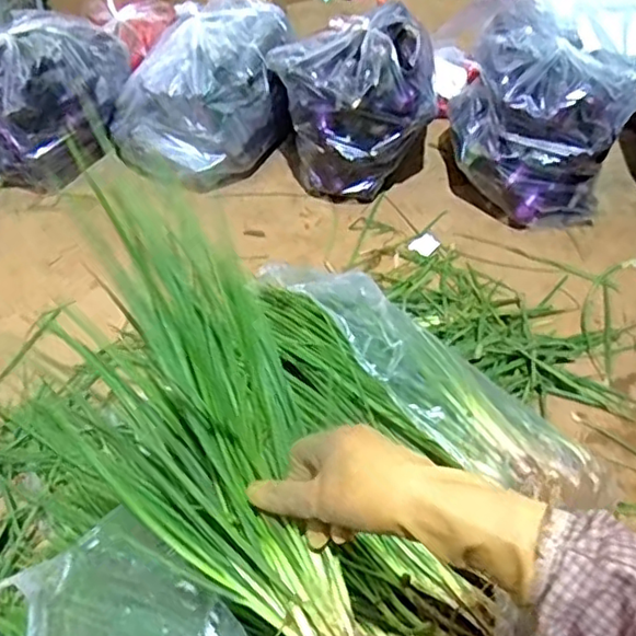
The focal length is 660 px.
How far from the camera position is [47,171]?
135.8 cm

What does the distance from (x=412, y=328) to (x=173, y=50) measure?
0.872m

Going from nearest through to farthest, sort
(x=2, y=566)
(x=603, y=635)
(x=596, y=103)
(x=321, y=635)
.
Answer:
(x=603, y=635) → (x=321, y=635) → (x=2, y=566) → (x=596, y=103)

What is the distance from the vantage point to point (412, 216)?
135.4cm

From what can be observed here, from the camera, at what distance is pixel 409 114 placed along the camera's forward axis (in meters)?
1.260

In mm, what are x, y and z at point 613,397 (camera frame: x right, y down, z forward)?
(467, 126, 1036)

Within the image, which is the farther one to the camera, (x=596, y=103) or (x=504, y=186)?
(x=504, y=186)

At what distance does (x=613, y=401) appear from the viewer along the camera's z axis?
40.60 inches

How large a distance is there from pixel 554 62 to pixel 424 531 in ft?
3.560

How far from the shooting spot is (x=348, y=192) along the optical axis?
1359 mm

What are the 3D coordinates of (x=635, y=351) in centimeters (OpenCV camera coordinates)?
(53.0, 5.7, 109.7)

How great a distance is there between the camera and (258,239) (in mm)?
1297

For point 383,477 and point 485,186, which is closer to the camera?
point 383,477

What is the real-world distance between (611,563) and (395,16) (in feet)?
4.086

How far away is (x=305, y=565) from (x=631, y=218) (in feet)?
3.863

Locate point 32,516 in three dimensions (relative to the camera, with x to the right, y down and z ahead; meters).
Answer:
(-0.384, 0.266, 0.877)

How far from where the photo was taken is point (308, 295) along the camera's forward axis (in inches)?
27.77

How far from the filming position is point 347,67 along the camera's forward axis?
4.091ft

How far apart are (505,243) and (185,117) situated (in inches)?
26.79

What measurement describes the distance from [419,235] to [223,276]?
392 mm

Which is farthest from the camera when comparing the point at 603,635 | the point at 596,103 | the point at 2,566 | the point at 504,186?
the point at 504,186

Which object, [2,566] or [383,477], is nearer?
[383,477]

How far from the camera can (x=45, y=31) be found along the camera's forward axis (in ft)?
4.436
